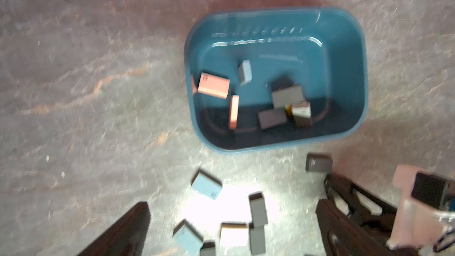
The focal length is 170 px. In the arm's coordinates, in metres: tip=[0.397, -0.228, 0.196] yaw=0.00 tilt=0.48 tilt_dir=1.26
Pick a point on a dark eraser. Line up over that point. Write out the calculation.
Dark eraser: pixel (318, 162)
Where the gripper would land: (217, 154)
Gap right in the image ≈ 0.177 m
Gap up in the image ≈ -0.035 m
Image right, in the arm's axes = (cos(yaw), sin(yaw)) = (cos(0.00), sin(0.00)) = (1.000, 0.000)
Image up, in the arm's axes = (-sin(yaw), cos(yaw)) = (0.000, 1.000)
Move = gap right × image right + gap up × image up = 0.177 × (1.000, 0.000) + (-0.035) × (0.000, 1.000) = (0.177, -0.035) m
New position = tip + move = (0.397, -0.228) + (0.177, -0.035) = (0.574, -0.263) m
Length of the move = √(0.177² + (-0.035)²) = 0.180 m
Lined up before moving (within 0.02 m)? 0.180 ≥ 0.02, so no
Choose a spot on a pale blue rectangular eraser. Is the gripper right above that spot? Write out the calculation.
Pale blue rectangular eraser: pixel (245, 67)
Where the gripper would land: (217, 154)
Gap right in the image ≈ 0.039 m
Gap up in the image ≈ 0.104 m
Image right, in the arm's axes = (cos(yaw), sin(yaw)) = (cos(0.00), sin(0.00)) = (1.000, 0.000)
Image up, in the arm's axes = (-sin(yaw), cos(yaw)) = (0.000, 1.000)
Move = gap right × image right + gap up × image up = 0.039 × (1.000, 0.000) + 0.104 × (0.000, 1.000) = (0.039, 0.104) m
New position = tip + move = (0.397, -0.228) + (0.039, 0.104) = (0.436, -0.124) m
Length of the move = √(0.039² + 0.104²) = 0.111 m
Lined up (within 0.02 m)? 0.111 ≥ 0.02, so no
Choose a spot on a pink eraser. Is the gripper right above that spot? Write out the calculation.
Pink eraser: pixel (213, 84)
Where the gripper would land: (217, 154)
Gap right in the image ≈ -0.003 m
Gap up in the image ≈ 0.086 m
Image right, in the arm's axes = (cos(yaw), sin(yaw)) = (cos(0.00), sin(0.00)) = (1.000, 0.000)
Image up, in the arm's axes = (-sin(yaw), cos(yaw)) = (0.000, 1.000)
Move = gap right × image right + gap up × image up = -0.003 × (1.000, 0.000) + 0.086 × (0.000, 1.000) = (-0.003, 0.086) m
New position = tip + move = (0.397, -0.228) + (-0.003, 0.086) = (0.394, -0.142) m
Length of the move = √((-0.003)² + 0.086²) = 0.086 m
Lined up (within 0.02 m)? 0.086 ≥ 0.02, so no
